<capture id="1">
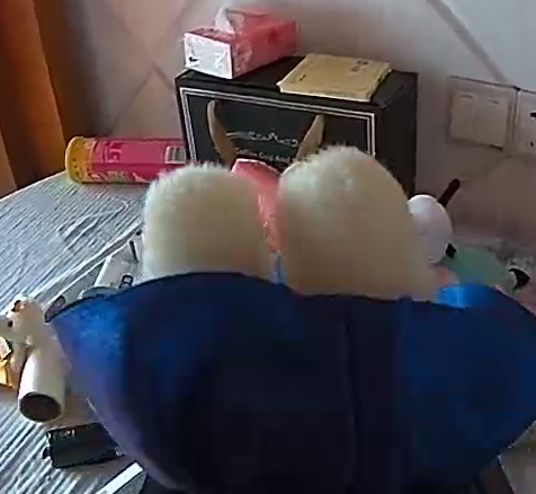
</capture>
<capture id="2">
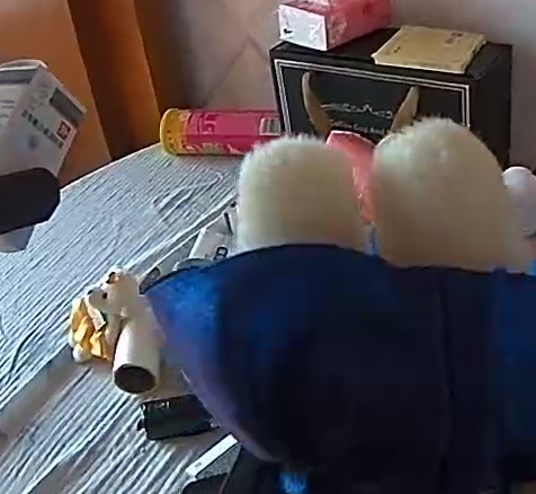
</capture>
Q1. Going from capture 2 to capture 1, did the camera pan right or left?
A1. right

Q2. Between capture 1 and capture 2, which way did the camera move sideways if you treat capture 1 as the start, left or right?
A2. left

